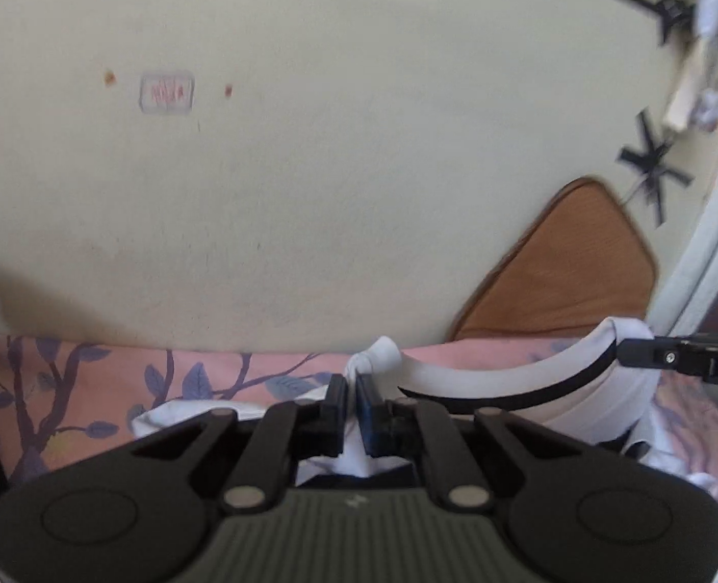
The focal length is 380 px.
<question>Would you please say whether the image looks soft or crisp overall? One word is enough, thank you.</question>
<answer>Soft</answer>
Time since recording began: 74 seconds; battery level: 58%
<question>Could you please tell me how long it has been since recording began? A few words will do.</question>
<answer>74 seconds</answer>
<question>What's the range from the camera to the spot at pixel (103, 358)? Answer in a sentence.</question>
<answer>The z-distance from the camera to the spot at pixel (103, 358) is 9.9 in.</answer>
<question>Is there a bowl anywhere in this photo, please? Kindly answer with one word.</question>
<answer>No</answer>
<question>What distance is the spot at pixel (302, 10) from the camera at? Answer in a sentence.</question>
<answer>The depth at the spot at pixel (302, 10) is 7.0 in.</answer>
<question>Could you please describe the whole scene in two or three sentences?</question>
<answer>A black two-fingered gripper is closed on white fabric with black stripes, and another dark gripper holds the fabric at the right. Below and behind it is a pink cloth patterned with purple-grey branches and leaves. A brown padded-looking object leans against a pale wall, with black star-shaped pieces near the upper right.</answer>
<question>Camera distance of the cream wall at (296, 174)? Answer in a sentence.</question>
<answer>Judging by eye, the cream wall at (296, 174) is 9.5 in from the camera.</answer>
